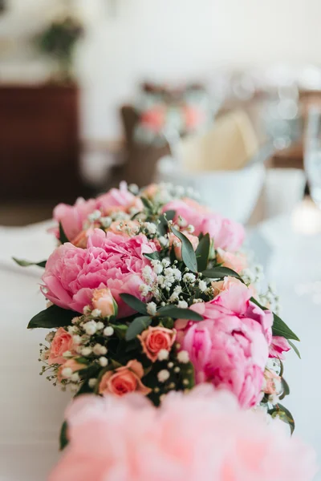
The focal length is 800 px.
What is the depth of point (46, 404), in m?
0.898
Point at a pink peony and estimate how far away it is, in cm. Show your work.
Position in the image: (229, 342)
Endpoints: (221, 293), (243, 406)
Size in pixels = sqrt((243 - 221)^2 + (406 - 293)^2) = 115 px
Physical size ≈ 10.8 cm
Depth = focal length * physical size / size in pixels = 800 * 10.8 / 115 = 75.1 cm
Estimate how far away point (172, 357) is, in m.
0.751
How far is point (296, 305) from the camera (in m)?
1.172
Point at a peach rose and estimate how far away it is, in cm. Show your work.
Position in the image: (123, 380)
Endpoints: (99, 386), (143, 375)
Size in pixels = sqrt((143 - 99)^2 + (386 - 375)^2) = 45 px
Physical size ≈ 4.1 cm
Depth = focal length * physical size / size in pixels = 800 * 4.1 / 45 = 72.9 cm
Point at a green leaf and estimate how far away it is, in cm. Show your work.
Position in the image: (52, 317)
Endpoints: (29, 322), (78, 313)
Size in pixels = sqrt((78 - 29)^2 + (322 - 313)^2) = 50 px
Physical size ≈ 5.4 cm
Depth = focal length * physical size / size in pixels = 800 * 5.4 / 50 = 86.4 cm
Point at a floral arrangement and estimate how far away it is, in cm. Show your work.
Position in the image: (158, 303)
Endpoints: (16, 260), (288, 387)
Size in pixels = sqrt((288 - 16)^2 + (387 - 260)^2) = 300 px
Physical size ≈ 30.7 cm
Depth = focal length * physical size / size in pixels = 800 * 30.7 / 300 = 81.9 cm
